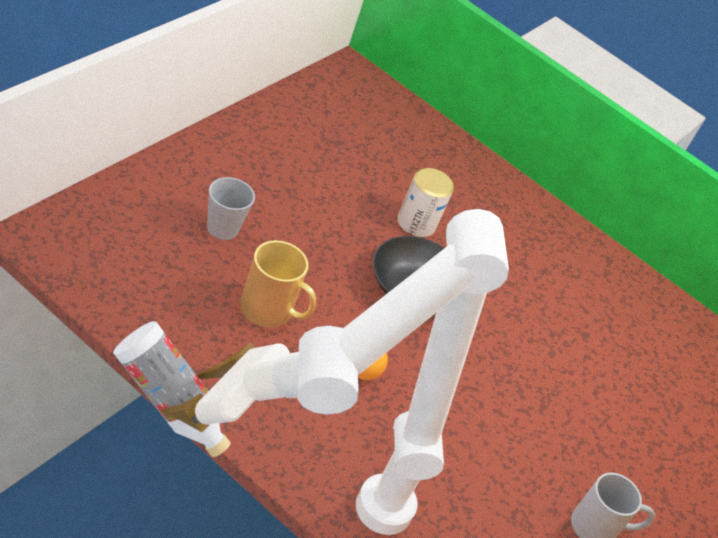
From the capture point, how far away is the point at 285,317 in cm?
187.6

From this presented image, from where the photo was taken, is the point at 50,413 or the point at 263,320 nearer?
the point at 263,320

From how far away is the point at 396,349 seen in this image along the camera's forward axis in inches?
75.63

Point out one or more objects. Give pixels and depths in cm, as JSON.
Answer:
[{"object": "mug", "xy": [604, 519], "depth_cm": 171.2}, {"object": "bottle", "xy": [167, 380], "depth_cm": 145.7}]

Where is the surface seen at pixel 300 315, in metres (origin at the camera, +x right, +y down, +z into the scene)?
(-0.094, 0.075, 1.867)

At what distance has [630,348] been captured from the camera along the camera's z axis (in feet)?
6.81

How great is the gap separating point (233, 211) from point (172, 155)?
238 mm

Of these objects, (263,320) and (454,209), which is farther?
(454,209)

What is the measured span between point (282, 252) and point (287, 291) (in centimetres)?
8.0

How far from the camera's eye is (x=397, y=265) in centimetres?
204.5

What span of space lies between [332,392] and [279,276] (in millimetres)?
696

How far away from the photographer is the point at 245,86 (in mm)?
2232

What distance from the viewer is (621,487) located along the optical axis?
176.0 centimetres

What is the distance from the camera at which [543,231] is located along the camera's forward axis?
2232mm

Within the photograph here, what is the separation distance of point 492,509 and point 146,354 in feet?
2.01

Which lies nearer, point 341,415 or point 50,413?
point 341,415

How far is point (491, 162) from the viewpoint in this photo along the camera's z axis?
2334mm

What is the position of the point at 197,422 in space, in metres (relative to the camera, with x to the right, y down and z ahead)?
(-0.190, 0.180, 1.369)
